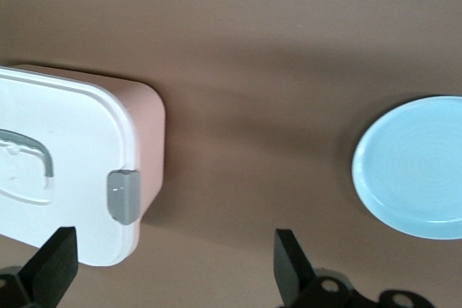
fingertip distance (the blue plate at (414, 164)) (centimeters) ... 37
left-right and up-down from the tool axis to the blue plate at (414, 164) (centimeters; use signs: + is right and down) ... [28, 3]
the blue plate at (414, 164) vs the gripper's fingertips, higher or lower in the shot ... higher
